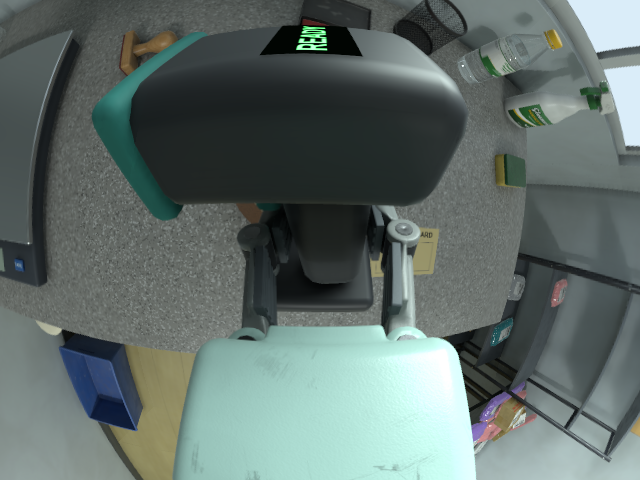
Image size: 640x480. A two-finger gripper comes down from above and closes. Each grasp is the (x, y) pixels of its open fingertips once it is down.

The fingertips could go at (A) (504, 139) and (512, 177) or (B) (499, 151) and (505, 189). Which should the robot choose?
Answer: B

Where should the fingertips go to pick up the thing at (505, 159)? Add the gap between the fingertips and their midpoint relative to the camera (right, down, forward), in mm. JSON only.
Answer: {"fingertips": [[506, 152], [508, 191]], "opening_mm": 86, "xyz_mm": [403, -147, 408]}

